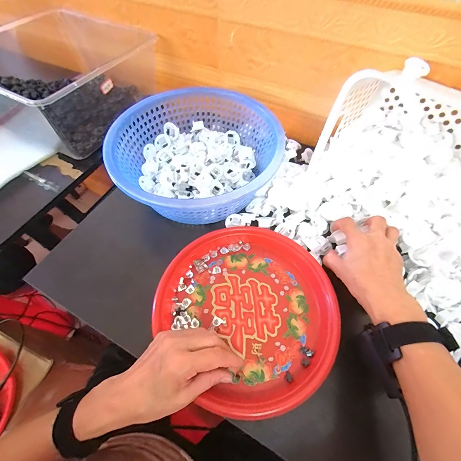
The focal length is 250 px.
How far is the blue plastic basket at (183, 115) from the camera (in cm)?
44.2
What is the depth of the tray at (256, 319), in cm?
34.8
